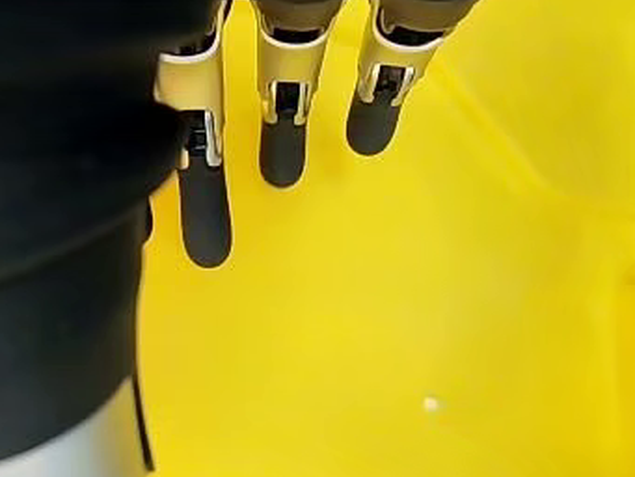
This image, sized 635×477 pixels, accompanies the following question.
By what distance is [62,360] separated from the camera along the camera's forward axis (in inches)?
2.54

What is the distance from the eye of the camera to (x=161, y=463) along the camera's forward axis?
17.6 centimetres

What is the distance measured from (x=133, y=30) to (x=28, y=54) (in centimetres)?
1.1

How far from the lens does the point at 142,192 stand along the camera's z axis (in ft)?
0.205

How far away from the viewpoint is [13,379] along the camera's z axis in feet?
0.200

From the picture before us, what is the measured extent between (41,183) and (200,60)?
0.076 metres

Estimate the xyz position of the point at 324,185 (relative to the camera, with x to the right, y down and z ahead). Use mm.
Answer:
(2, -19, 204)

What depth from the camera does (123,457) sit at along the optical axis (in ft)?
0.255

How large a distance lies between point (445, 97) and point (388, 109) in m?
0.085

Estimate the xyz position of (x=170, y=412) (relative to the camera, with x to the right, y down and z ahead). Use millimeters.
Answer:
(-47, 55, 178)

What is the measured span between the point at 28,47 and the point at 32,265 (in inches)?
0.88

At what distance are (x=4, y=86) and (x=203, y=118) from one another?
9.2 centimetres

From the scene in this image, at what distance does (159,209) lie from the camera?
0.563 feet

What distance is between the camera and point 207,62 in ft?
0.401

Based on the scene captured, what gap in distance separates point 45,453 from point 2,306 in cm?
2.2

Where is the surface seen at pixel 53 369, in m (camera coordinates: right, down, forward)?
(-0.031, 0.015, 0.064)

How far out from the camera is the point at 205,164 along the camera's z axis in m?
0.150

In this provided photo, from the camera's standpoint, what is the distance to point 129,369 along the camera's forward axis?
7.7 centimetres
